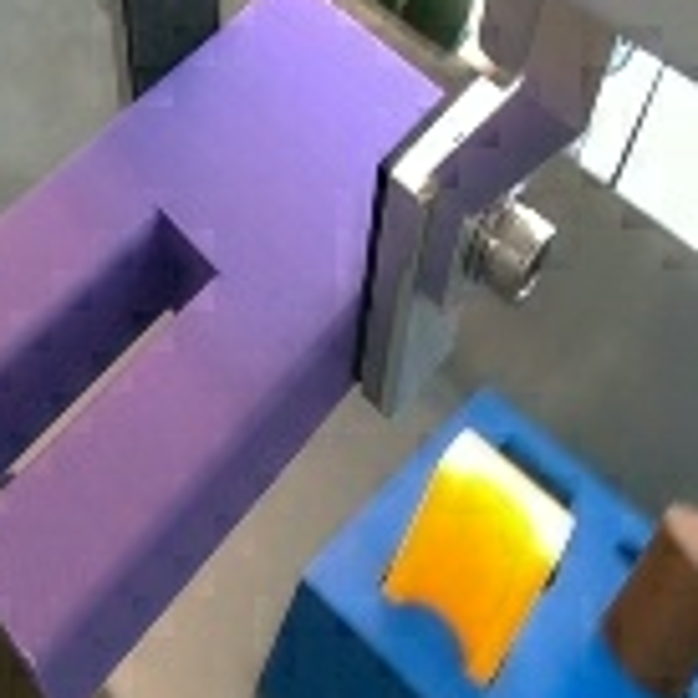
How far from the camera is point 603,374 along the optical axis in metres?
0.564

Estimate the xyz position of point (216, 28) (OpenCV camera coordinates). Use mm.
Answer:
(-25, -45, 149)

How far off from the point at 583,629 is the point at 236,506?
28.7cm

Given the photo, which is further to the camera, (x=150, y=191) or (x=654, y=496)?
(x=654, y=496)

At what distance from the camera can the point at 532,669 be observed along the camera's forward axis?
0.327 m

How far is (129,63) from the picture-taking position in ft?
0.455

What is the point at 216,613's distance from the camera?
33.9 centimetres

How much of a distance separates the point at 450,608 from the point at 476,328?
0.299 meters

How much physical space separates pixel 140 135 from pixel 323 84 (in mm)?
32

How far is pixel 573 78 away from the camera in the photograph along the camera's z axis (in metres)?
0.100

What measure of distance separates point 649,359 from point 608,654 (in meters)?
0.230

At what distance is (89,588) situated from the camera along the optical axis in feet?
0.315

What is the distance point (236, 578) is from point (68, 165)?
25.3 cm

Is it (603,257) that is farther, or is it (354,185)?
(603,257)

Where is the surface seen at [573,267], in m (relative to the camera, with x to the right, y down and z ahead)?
(0.152, -0.042, 0.576)

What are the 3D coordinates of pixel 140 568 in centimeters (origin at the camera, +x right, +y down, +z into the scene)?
(-2.7, 2.2, 10.1)

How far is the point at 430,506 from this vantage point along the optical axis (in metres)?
0.304

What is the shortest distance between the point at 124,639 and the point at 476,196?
66 mm

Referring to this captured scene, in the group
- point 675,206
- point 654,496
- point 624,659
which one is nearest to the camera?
point 624,659

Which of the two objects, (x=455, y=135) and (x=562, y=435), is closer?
(x=455, y=135)

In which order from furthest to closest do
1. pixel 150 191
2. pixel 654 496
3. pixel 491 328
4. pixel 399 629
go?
pixel 491 328 > pixel 654 496 > pixel 399 629 > pixel 150 191

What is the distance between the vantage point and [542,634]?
348 mm

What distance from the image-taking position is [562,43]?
0.325 feet
